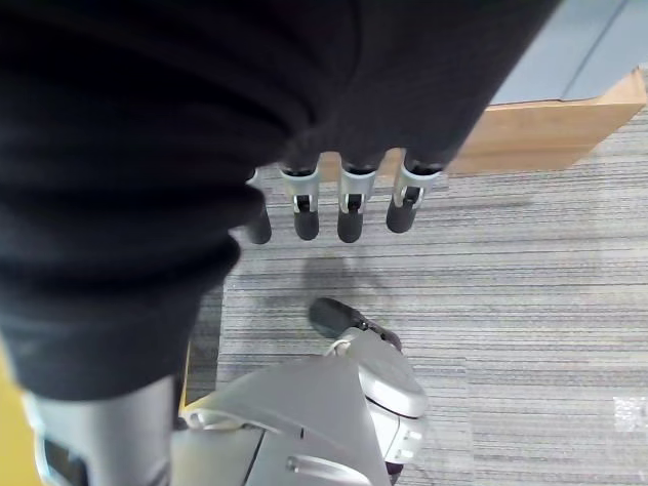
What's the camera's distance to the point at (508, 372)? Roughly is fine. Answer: 23 inches
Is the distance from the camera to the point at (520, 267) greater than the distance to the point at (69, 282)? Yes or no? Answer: Yes
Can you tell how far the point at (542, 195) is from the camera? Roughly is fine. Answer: 26 inches
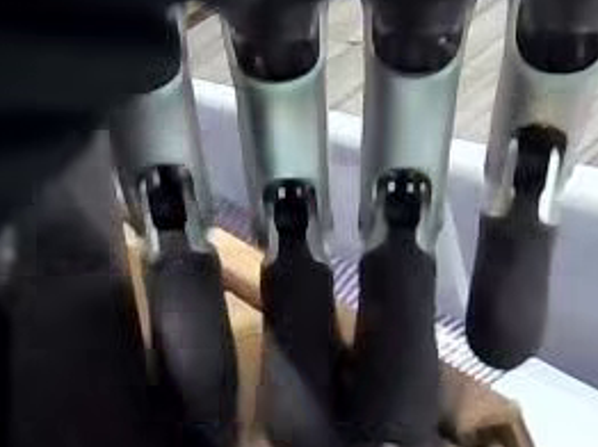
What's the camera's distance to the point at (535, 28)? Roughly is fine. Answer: 4 inches
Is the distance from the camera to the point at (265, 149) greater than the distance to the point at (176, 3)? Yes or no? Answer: Yes
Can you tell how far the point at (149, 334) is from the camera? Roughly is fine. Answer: 5 inches
